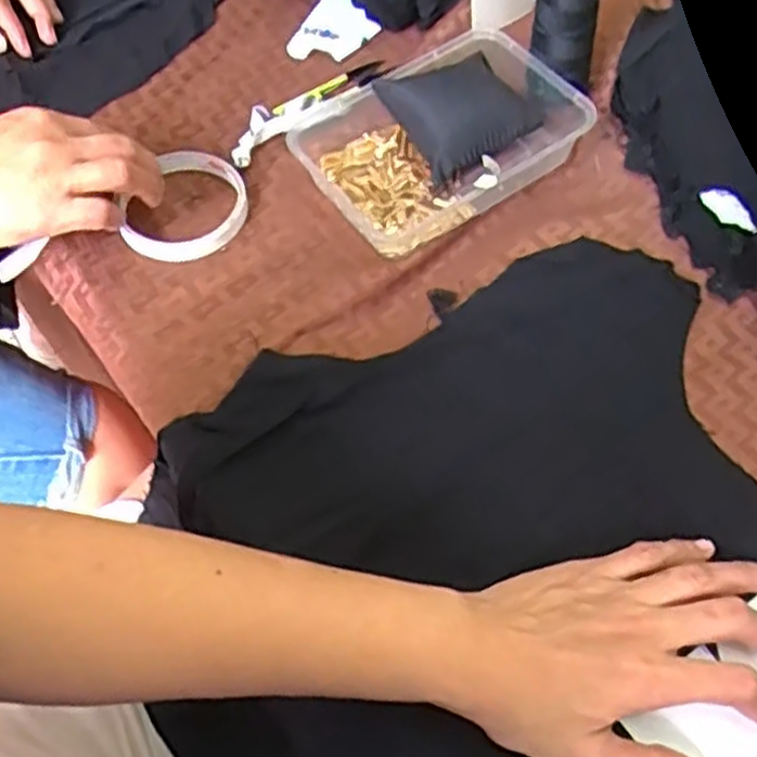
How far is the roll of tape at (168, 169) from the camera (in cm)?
51.3
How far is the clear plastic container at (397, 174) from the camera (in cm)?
53.0
